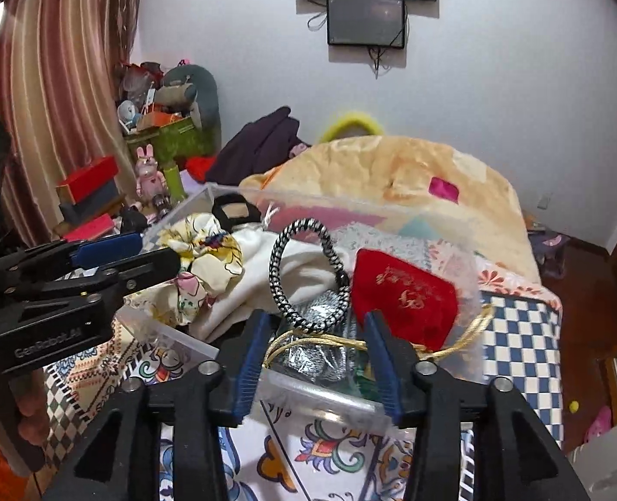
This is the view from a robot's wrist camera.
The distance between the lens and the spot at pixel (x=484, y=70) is 0.915 m.
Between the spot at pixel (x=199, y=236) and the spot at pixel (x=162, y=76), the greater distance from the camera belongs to the spot at pixel (x=162, y=76).
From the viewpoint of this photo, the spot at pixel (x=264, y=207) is 0.245 m away.
